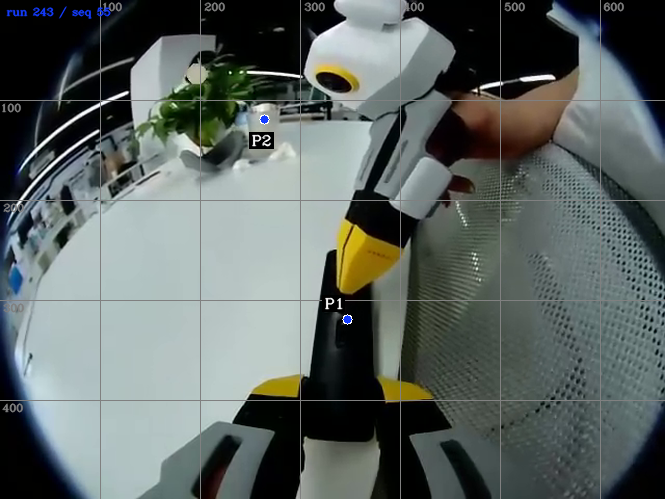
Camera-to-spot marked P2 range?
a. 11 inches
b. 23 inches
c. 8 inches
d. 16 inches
d.
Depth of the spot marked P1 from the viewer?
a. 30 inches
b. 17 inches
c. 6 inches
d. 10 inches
c.
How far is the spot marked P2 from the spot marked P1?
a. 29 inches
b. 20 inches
b.
